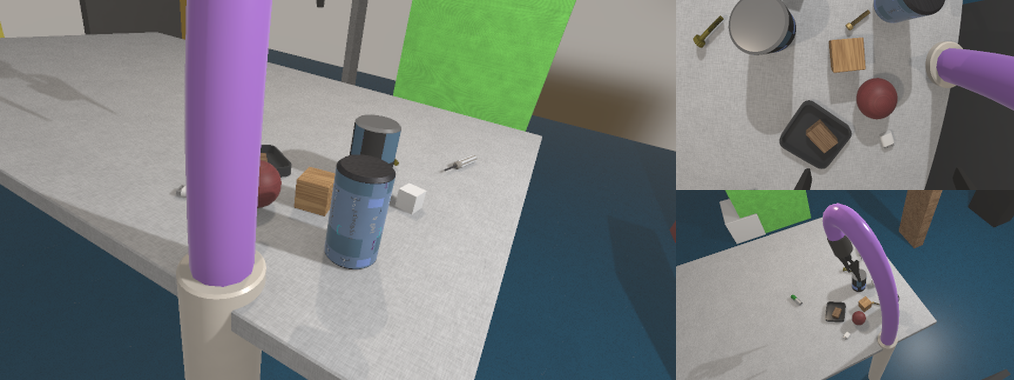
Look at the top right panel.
> How far is the can at (762, 24) from my fingertips?
1: 10.8 centimetres 2: 38.1 centimetres 3: 5.8 centimetres 4: 20.3 centimetres
4
> From the wrist camera, does the block at (821, 136) show up left or right of the gripper?
1: right 2: left
2
> How far are you from the plug? Measure from the fingertips.
1: 4.4 centimetres 2: 8.2 centimetres 3: 15.5 centimetres 4: 29.3 centimetres
4
> Which direction, left or right, aligns the end effector with the tray?
1: left 2: right
1
> Needed: the hand-frame displacement taking the fingertips to the cube at (847, 54).
1: 3.6 centimetres to the left, 1.1 centimetres up, 22.4 centimetres forward 2: 3.6 centimetres to the right, 1.1 centimetres up, 22.4 centimetres forward
1
> how much do we translate the arm in the plane at right angles to the fingers to target the bolt at (857, 20)
1: 2.4 centimetres to the left, 5.8 centimetres down 2: 2.4 centimetres to the right, 5.8 centimetres up 3: 2.4 centimetres to the right, 5.8 centimetres down 4: 2.4 centimetres to the left, 5.8 centimetres up
4
> Under 10 centimetres from my fingertips to the ball?
1: Yes 2: No
2
